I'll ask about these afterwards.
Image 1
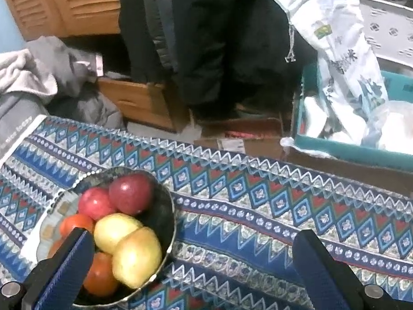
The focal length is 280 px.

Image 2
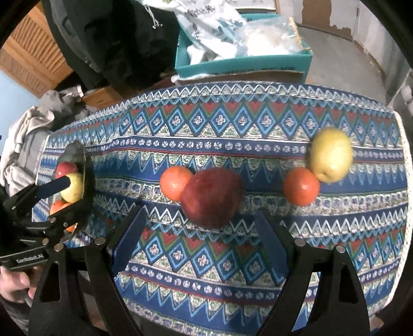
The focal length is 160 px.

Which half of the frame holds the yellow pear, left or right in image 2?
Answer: right
